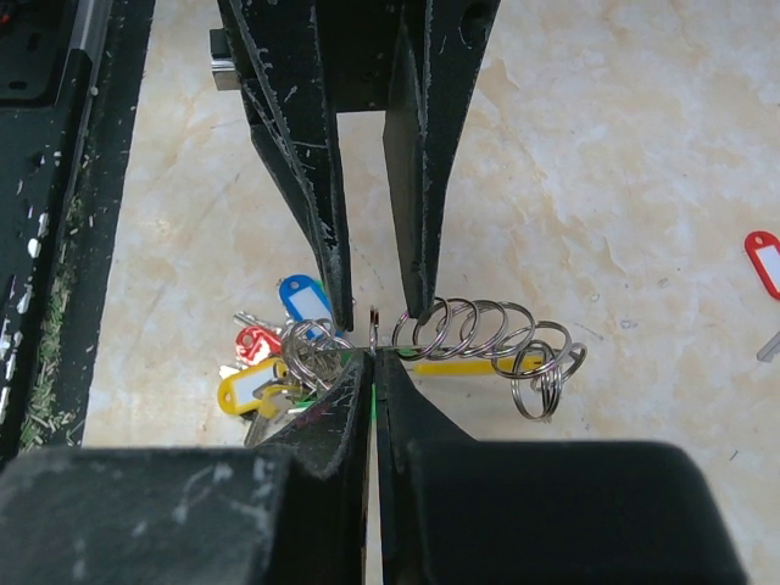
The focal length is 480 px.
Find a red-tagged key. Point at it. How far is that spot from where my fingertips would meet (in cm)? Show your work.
Where the fingertips would meet: at (377, 361), depth ~ 14.9 cm
Red-tagged key: at (258, 344), depth ~ 26.7 cm
Forward = object depth - fingertip depth = 26.7 - 14.9 = 11.8 cm
Right of the fingertips ~ -7.0 cm
Down from the fingertips ~ 0.7 cm
Straight-line distance = sqrt(forward**2 + right**2 + down**2) = sqrt(11.8**2 + (-7.0)**2 + 0.7**2) = 13.7 cm
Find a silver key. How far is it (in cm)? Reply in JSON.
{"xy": [770, 350], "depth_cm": 28.7}
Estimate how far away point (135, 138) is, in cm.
30.7
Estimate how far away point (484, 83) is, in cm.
33.4
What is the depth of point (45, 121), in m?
0.303
